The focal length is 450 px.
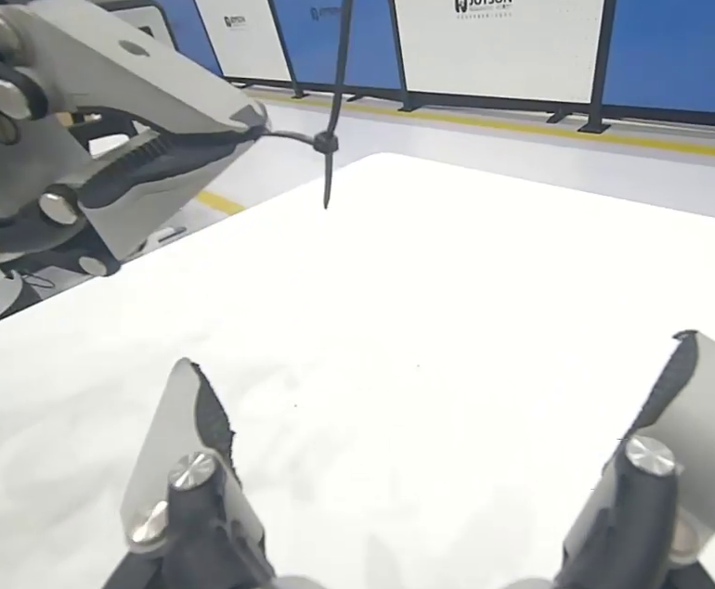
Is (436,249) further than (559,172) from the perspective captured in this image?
No

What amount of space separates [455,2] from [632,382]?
2.813 meters

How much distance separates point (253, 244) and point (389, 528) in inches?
14.38

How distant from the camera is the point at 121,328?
0.416 meters

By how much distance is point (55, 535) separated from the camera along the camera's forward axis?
251 mm

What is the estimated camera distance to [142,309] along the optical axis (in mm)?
438

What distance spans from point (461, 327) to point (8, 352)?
40.4cm

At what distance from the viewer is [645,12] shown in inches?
70.95

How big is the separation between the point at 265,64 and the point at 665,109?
3.287m

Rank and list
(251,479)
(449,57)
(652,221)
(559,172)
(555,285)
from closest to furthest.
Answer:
1. (251,479)
2. (555,285)
3. (652,221)
4. (559,172)
5. (449,57)

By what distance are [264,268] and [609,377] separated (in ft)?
1.108

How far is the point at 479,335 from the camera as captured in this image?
30.5cm

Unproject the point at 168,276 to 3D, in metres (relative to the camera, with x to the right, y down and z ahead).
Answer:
(-0.189, -0.014, 0.479)

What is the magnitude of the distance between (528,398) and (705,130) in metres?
2.327

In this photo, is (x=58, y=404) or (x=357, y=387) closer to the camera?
(x=357, y=387)

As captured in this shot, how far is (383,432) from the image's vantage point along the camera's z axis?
256 millimetres

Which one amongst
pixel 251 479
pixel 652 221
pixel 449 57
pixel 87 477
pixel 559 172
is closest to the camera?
pixel 251 479

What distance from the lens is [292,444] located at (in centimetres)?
26.6

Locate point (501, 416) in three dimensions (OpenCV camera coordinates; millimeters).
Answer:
(93, 77, 243)

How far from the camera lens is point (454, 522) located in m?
0.199

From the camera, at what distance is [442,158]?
2.225 metres

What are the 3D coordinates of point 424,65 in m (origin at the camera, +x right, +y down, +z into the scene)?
(0.482, -1.449, 2.823)

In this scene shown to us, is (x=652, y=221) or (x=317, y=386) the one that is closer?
(x=317, y=386)
